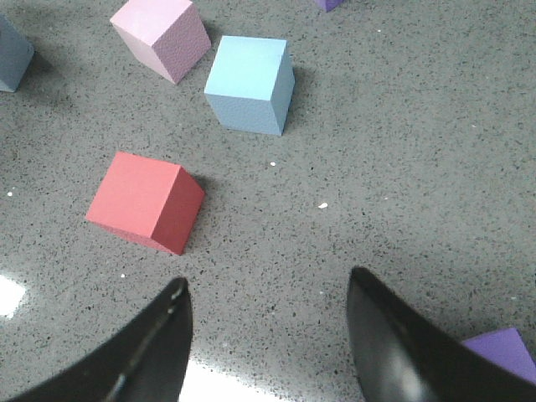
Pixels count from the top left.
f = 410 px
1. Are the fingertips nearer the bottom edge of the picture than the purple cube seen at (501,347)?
no
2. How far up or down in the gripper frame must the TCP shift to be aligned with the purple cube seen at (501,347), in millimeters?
97 down
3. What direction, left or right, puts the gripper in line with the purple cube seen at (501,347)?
right
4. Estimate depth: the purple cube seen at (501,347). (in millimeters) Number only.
240
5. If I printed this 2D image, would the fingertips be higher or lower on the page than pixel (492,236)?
lower
